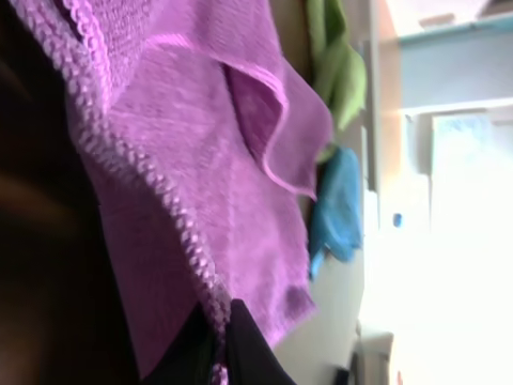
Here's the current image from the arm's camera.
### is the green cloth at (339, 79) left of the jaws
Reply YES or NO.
NO

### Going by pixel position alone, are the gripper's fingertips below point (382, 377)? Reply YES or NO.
NO

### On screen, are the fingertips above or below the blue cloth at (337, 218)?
below

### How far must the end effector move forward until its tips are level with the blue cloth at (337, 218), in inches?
approx. 10.8in

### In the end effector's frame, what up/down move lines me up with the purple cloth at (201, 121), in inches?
up by 1.1in

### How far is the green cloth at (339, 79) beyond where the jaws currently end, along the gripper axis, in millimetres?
approx. 334mm

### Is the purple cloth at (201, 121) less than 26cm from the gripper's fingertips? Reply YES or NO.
YES

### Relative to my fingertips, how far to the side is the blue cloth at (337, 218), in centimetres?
right by 13.7cm

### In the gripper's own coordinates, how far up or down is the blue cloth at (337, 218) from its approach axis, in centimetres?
down by 12.9cm

